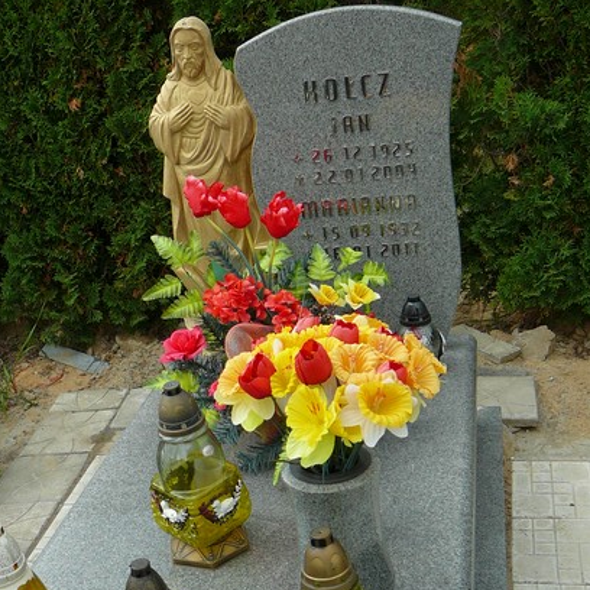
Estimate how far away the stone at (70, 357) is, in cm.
347.2
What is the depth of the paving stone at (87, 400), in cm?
325.2
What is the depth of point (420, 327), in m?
2.204
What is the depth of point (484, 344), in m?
3.398
